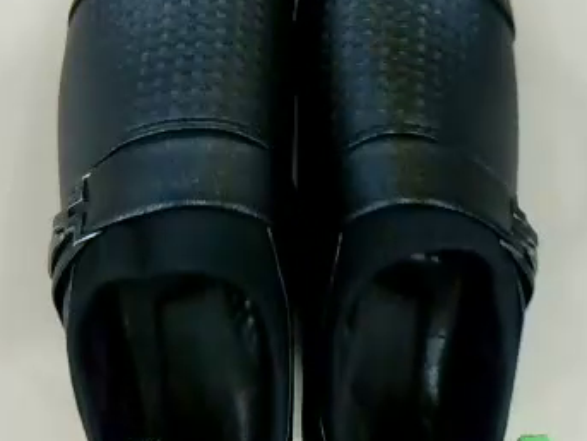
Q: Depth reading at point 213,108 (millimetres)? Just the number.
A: 173
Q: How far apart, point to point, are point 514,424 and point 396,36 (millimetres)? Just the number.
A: 196
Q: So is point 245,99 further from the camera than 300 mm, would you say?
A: nope
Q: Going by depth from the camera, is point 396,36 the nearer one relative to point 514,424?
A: yep
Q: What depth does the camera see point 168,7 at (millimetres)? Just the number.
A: 187
